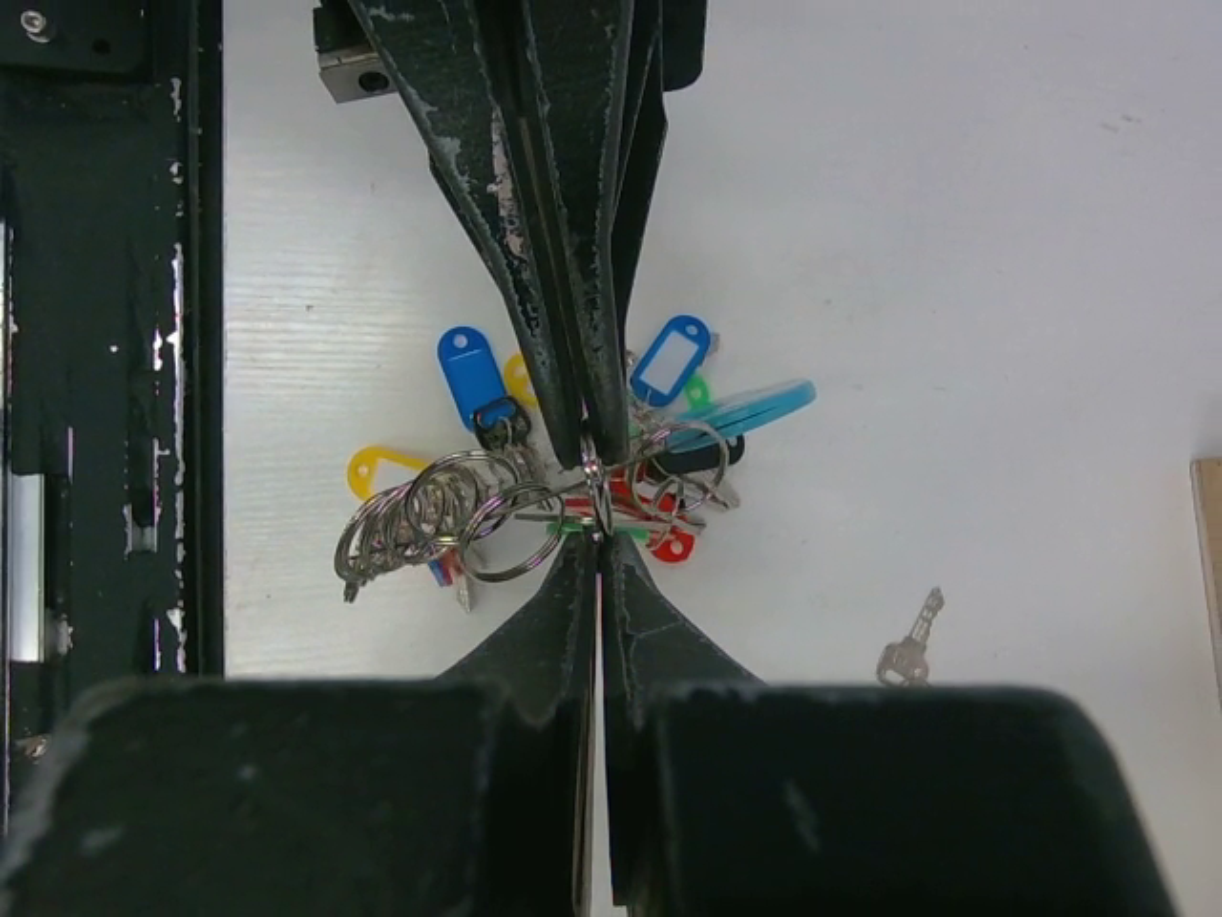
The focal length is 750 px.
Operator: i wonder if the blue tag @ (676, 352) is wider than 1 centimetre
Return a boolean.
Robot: True
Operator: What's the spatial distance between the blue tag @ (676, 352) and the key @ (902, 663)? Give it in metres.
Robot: 0.178 metres.
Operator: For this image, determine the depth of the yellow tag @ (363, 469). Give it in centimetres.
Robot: 30.3 centimetres.
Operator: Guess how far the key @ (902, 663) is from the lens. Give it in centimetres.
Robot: 34.6 centimetres.
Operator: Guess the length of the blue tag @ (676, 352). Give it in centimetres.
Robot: 4.6 centimetres.
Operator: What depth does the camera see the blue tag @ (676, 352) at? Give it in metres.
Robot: 0.333 metres.
